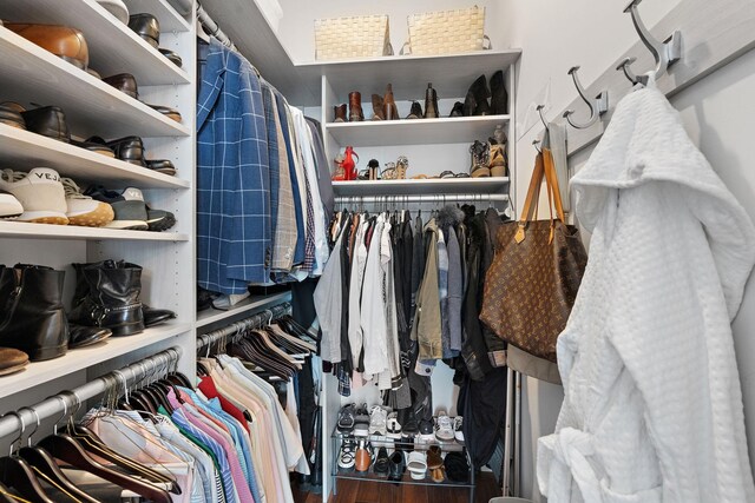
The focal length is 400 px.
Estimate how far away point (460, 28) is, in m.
2.00
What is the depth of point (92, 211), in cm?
97.6
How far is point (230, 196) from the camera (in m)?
1.30
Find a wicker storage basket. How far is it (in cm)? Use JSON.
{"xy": [446, 32], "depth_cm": 201.1}
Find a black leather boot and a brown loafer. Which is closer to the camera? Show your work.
Black leather boot: at (110, 297), depth ≈ 107.9 cm
Brown loafer: at (56, 41), depth ≈ 90.8 cm
Depths: 90.8 < 107.9
Closer to the camera: brown loafer
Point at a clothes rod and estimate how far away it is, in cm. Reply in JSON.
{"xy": [421, 198], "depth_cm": 216.5}
